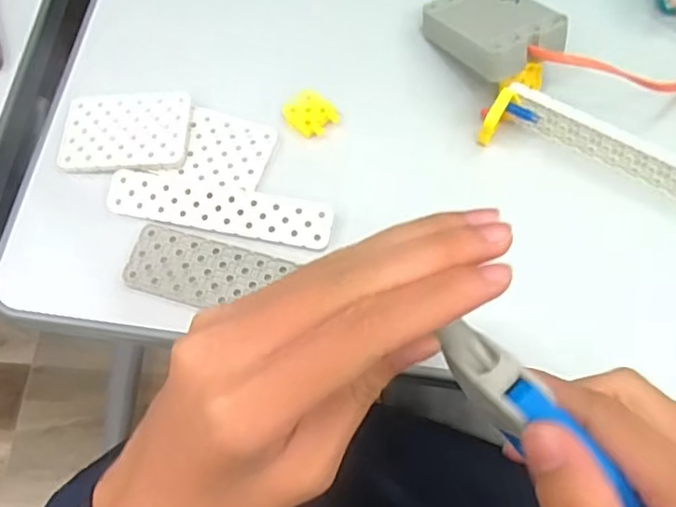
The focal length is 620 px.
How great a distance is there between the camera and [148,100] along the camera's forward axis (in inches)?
14.21

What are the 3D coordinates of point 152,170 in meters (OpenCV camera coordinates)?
(-0.105, -0.047, 0.341)

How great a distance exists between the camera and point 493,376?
0.201 metres

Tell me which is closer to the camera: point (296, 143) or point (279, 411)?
point (279, 411)

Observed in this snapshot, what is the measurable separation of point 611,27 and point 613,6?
0.043 ft

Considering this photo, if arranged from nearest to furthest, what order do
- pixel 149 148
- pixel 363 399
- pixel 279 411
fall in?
1. pixel 279 411
2. pixel 363 399
3. pixel 149 148

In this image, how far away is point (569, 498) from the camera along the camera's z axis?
0.182 metres

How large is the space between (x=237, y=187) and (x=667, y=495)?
244 millimetres

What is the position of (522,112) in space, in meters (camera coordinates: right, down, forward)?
(0.102, -0.078, 0.348)

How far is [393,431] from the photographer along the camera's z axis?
0.359m

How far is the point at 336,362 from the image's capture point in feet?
0.544

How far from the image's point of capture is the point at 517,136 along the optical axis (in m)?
0.364

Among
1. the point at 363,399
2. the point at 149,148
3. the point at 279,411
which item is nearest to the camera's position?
the point at 279,411

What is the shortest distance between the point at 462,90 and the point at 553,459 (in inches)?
9.79

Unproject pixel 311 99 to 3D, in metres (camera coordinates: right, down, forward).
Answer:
(-0.016, -0.092, 0.367)

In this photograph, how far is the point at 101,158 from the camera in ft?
1.135

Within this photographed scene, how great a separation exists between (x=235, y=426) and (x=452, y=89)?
27.7cm

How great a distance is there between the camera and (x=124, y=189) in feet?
1.108

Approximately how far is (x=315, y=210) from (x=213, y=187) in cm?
6.0

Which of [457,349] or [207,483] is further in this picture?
[457,349]

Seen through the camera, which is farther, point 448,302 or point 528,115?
point 528,115

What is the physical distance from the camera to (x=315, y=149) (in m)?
0.356

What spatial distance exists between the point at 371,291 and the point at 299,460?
0.059 m
